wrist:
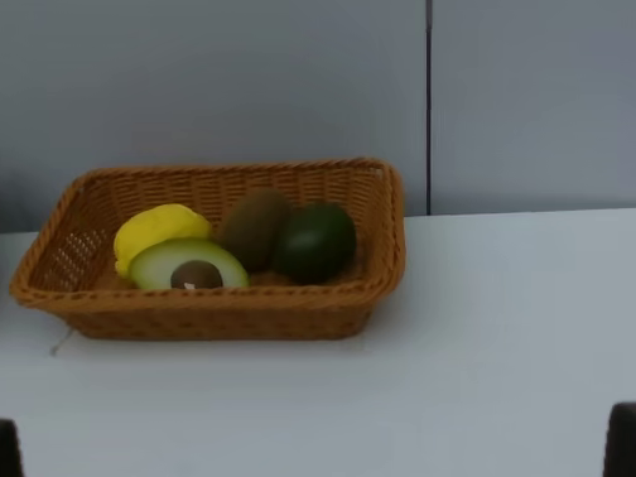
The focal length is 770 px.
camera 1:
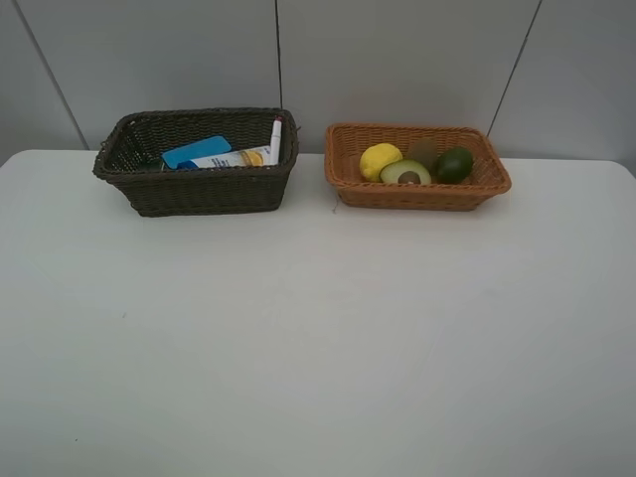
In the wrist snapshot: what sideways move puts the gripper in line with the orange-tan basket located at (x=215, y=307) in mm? left by 44
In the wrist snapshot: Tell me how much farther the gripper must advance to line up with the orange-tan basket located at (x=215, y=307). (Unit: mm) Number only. 373
